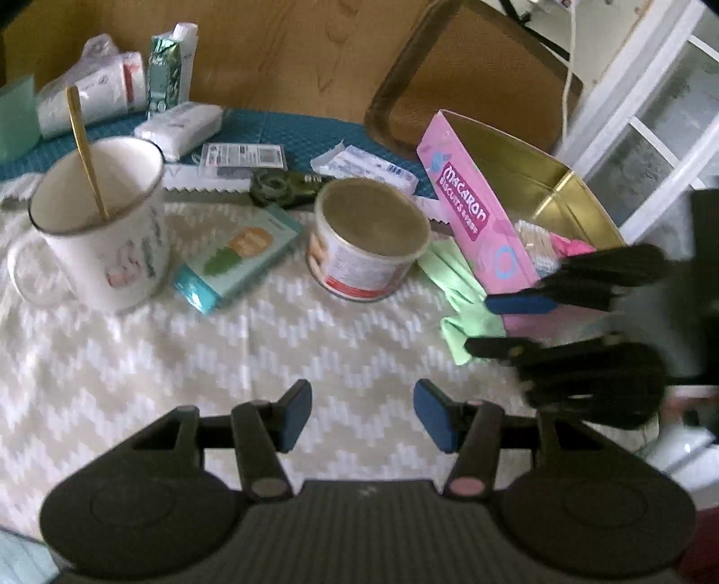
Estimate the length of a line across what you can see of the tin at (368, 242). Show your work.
Real size ≈ 9.5 cm
Edge pixels: (359, 301), (378, 181)
Size in the image = √((378 − 359)² + (301 − 181)²) = 121 px
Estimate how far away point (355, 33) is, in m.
0.355
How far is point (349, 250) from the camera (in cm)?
21.5
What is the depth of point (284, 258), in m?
0.256
